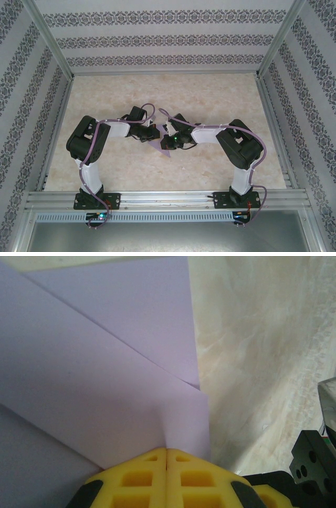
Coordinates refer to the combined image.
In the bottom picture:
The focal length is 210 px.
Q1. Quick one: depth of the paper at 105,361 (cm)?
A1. 6.4cm.

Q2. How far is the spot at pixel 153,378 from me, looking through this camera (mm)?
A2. 80mm.

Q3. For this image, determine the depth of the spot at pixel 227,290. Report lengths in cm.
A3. 10.2cm.

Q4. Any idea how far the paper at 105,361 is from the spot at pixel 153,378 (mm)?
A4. 22mm.

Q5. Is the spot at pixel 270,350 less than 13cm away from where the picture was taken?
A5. Nope.

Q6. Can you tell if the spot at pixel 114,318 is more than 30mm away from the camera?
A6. Yep.

